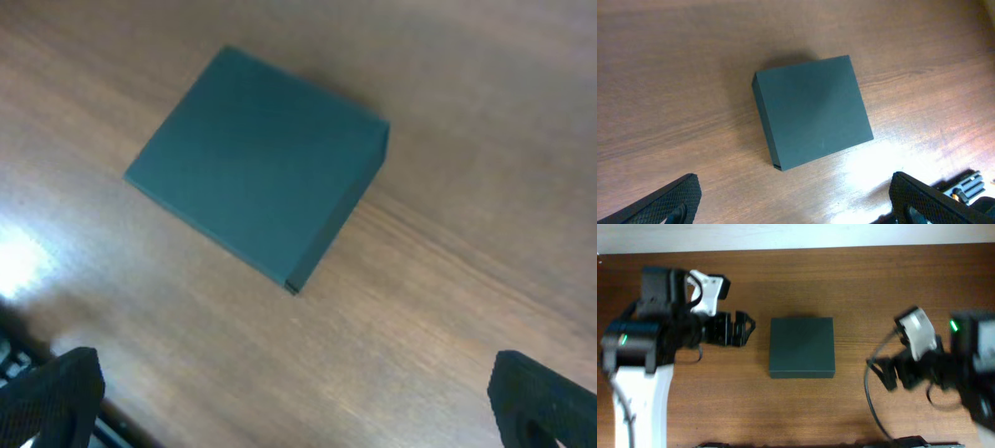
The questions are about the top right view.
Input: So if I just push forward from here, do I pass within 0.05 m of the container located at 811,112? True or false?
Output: false
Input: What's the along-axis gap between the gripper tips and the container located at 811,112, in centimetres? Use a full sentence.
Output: The gripper's remaining advance to be level with the container located at 811,112 is 27.1 cm.
